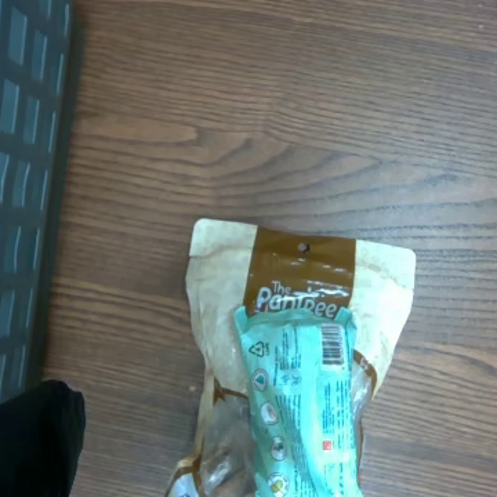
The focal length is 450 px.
Prompt: Is the barcode left or right of the gripper, and by how much?
a) left 2.5 cm b) right 2.5 cm
Response: b

Prompt: you're the gripper. is the teal packet at (296, 343) less than 30 cm from your fingertips?
a) No b) Yes
Response: b

Prompt: From the tips of the fingers, how far forward along the approach axis is the barcode?
a) 158.6 cm b) 15.5 cm c) 73.0 cm d) 33.6 cm
Response: b

